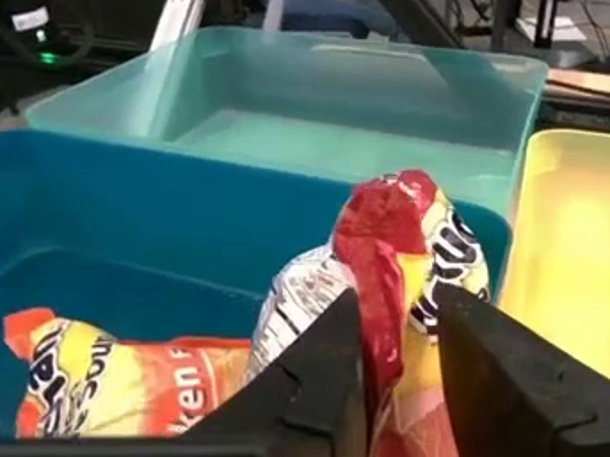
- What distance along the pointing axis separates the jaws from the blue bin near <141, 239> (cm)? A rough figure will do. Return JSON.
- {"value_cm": 17}
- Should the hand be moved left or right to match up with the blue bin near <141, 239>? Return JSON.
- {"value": "left"}
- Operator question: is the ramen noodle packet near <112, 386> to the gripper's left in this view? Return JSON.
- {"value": true}
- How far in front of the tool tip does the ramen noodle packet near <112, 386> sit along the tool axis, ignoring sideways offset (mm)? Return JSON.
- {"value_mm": 12}
